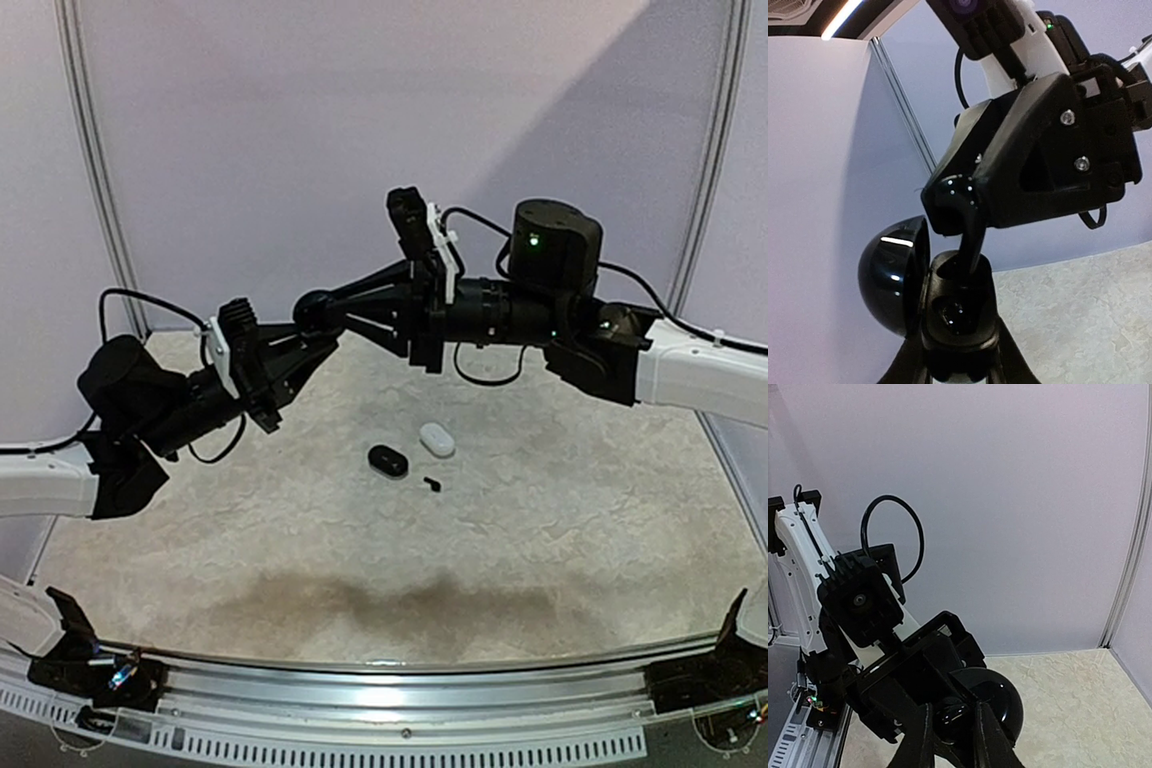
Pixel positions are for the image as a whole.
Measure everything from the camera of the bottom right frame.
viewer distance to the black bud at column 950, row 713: 8.8 cm
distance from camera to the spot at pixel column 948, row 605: 69.6 cm
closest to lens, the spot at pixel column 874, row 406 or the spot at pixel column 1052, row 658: The spot at pixel column 874, row 406
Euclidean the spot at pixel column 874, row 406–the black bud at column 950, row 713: 60.4 cm
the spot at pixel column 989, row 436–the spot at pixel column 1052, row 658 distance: 58.7 cm
